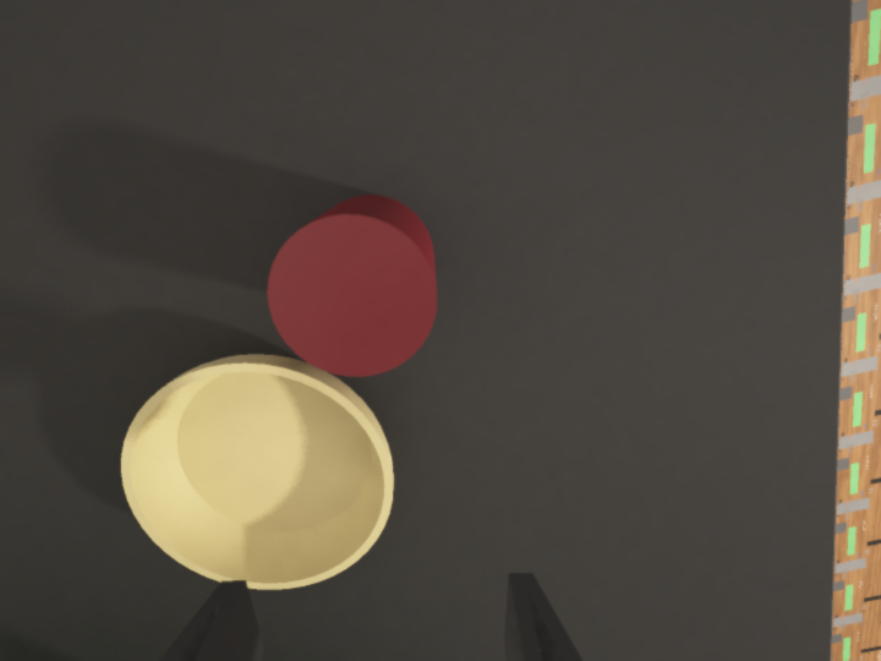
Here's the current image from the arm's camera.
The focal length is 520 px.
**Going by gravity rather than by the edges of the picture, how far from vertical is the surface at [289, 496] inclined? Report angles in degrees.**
approx. 90 degrees

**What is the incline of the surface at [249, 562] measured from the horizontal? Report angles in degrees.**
approx. 78 degrees

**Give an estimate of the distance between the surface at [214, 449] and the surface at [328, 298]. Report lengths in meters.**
approx. 0.075 meters

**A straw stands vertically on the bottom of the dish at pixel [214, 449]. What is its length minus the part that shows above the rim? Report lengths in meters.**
approx. 0.015 meters

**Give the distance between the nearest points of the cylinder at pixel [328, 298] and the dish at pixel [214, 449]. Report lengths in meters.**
approx. 0.012 meters

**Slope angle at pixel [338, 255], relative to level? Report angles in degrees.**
approx. 0 degrees

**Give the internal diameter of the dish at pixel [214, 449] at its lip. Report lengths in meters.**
approx. 0.062 meters

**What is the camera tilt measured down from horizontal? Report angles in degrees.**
approx. 70 degrees

